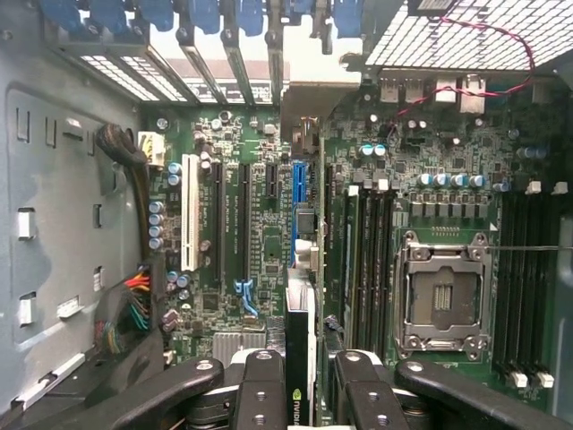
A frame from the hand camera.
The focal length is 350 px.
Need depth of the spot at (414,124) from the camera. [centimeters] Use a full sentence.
The distance from the camera to the spot at (414,124) is 25.7 centimeters.
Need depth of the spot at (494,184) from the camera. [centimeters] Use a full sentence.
The distance from the camera to the spot at (494,184) is 27.2 centimeters.
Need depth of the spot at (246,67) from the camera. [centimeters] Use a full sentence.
The distance from the camera to the spot at (246,67) is 18.9 centimeters.
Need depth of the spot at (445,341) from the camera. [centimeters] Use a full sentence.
The distance from the camera to the spot at (445,341) is 27.5 centimeters.
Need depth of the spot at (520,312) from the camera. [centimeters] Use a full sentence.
The distance from the camera to the spot at (520,312) is 27.7 centimeters.
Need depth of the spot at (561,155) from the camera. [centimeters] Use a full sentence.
The distance from the camera to the spot at (561,155) is 26.9 centimeters.
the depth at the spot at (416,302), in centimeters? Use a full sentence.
The distance from the camera to the spot at (416,302) is 27.5 centimeters.
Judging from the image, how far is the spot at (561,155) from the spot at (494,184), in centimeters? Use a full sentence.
Measured point to point, the spot at (561,155) and the spot at (494,184) are 5.5 centimeters apart.
